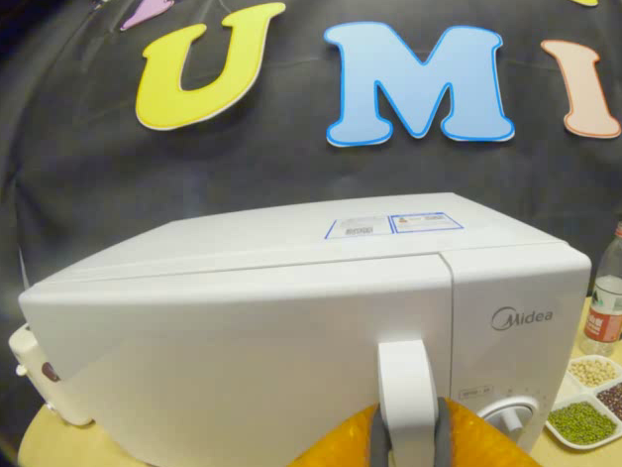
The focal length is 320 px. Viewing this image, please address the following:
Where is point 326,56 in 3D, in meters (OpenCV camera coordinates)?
(-0.001, -0.384, 0.522)

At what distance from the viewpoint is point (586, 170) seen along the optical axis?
44.5 centimetres

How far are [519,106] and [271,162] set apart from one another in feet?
1.575

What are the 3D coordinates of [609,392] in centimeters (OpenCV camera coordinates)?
(34.5, 21.8, 20.4)

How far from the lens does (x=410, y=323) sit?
0.126 m

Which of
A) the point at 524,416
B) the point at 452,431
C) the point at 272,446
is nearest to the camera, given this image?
the point at 452,431

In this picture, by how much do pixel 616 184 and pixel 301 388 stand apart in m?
0.729

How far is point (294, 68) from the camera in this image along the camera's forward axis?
0.531 meters

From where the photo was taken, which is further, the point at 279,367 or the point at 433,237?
the point at 433,237

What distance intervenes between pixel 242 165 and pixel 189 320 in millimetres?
460

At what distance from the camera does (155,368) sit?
15.9cm

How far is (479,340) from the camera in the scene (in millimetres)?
123

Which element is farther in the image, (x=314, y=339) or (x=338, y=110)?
(x=338, y=110)

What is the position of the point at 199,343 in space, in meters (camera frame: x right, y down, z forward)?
(-0.060, 0.059, 0.146)

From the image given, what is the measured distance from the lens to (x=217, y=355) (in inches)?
5.75

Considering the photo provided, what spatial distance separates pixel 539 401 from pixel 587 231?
1.828ft

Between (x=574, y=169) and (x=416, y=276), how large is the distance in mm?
594

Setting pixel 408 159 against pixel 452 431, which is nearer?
pixel 452 431

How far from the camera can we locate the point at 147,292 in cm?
14.7

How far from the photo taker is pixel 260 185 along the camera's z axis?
1.842ft

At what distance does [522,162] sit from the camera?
48.0cm

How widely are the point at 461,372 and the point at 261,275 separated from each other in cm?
11.1

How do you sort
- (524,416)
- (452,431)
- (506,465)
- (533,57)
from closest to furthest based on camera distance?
1. (506,465)
2. (452,431)
3. (524,416)
4. (533,57)
